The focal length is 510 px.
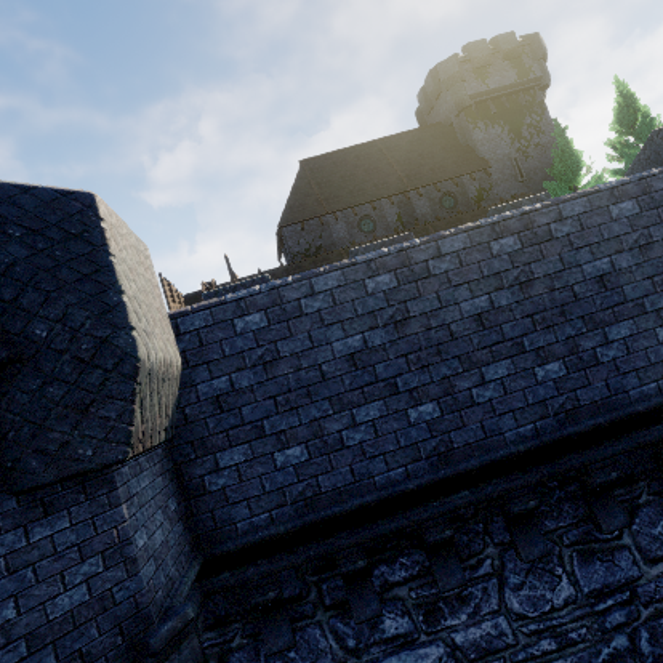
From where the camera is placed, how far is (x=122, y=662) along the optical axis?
3354 mm

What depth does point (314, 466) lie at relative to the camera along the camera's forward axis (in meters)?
5.47

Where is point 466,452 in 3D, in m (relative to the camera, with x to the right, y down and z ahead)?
(1.45, 1.30, 5.64)

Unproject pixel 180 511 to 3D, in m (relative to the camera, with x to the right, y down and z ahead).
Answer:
(-1.52, 1.79, 5.09)

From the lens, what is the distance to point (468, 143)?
37.6 m

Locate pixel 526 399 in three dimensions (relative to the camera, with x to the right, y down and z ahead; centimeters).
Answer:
(213, 74, 576)

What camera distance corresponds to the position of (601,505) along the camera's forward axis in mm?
6102

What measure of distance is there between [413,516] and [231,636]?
2433mm

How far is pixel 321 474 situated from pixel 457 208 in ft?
109

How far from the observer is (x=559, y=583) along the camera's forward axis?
240 inches

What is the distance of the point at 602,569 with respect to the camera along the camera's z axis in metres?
6.16

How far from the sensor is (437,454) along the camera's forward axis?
221 inches

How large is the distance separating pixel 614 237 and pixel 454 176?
3135cm

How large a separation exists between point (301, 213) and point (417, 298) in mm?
30019

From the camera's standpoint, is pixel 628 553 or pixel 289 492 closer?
pixel 289 492

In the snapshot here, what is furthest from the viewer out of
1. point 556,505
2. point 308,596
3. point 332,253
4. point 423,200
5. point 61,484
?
point 423,200

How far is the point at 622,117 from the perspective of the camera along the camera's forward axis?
3158 centimetres

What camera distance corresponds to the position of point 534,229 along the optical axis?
19.6 ft

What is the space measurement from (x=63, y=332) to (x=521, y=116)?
40168 mm

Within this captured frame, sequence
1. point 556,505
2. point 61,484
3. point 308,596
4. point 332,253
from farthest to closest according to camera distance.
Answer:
point 332,253, point 556,505, point 308,596, point 61,484

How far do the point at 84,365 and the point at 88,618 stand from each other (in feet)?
5.39

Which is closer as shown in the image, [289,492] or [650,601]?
[289,492]

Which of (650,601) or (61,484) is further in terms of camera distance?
(650,601)
